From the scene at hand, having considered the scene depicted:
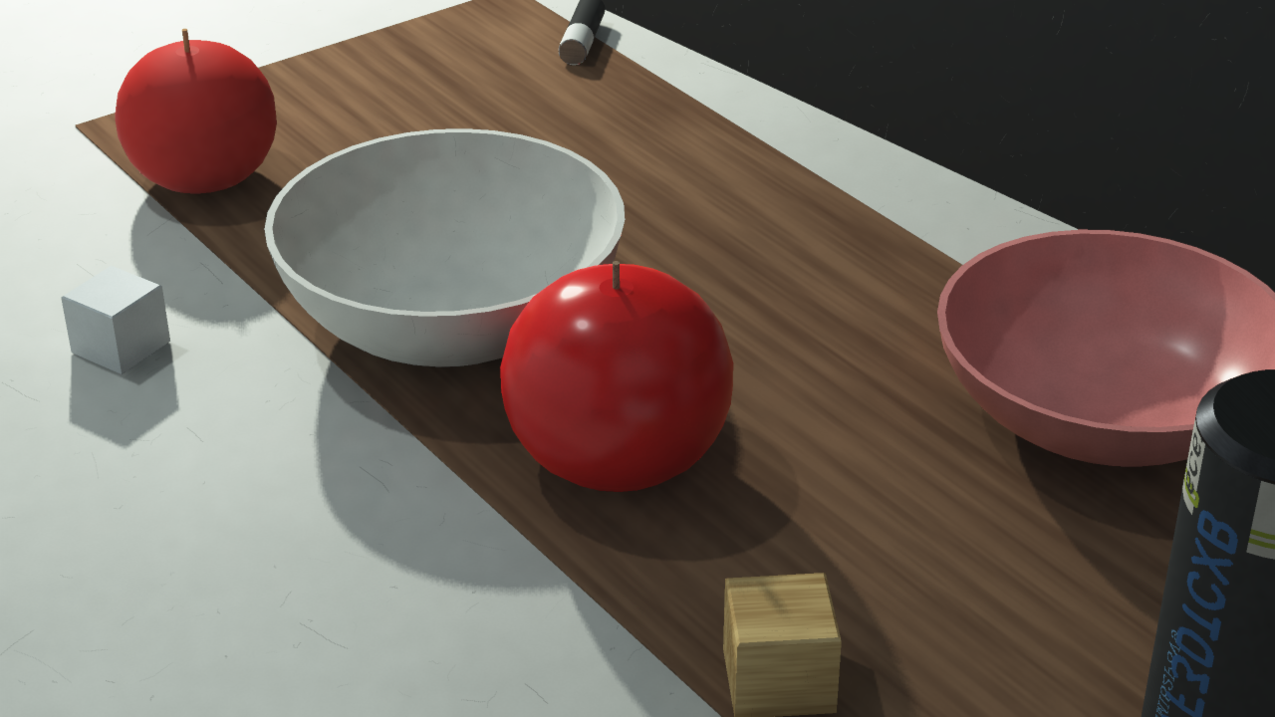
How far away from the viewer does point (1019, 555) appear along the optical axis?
0.757 m

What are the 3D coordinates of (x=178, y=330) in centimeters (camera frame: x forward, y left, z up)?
(87.4, 18.6, 1.1)

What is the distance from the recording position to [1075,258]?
859 mm

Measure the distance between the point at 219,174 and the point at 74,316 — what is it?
0.115 metres

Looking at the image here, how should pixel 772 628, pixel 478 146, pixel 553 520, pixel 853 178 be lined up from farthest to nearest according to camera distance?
pixel 853 178 > pixel 478 146 > pixel 553 520 > pixel 772 628

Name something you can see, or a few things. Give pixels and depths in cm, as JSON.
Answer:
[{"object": "bowl", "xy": [438, 238], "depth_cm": 90.9}, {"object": "block", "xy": [116, 319], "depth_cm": 83.5}]

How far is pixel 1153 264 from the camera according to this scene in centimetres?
85.4

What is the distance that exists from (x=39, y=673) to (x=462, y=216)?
28.6 cm

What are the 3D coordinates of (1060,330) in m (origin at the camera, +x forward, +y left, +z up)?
(0.855, -0.167, 0.011)

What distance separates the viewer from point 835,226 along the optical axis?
0.936 metres

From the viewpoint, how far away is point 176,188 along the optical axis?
3.090ft

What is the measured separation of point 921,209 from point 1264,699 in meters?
0.369

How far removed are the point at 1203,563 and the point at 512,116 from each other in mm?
494

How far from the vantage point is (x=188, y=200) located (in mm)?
956

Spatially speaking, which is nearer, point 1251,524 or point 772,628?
point 1251,524

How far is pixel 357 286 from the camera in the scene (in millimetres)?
884

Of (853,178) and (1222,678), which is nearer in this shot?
(1222,678)

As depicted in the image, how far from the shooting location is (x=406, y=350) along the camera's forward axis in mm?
811
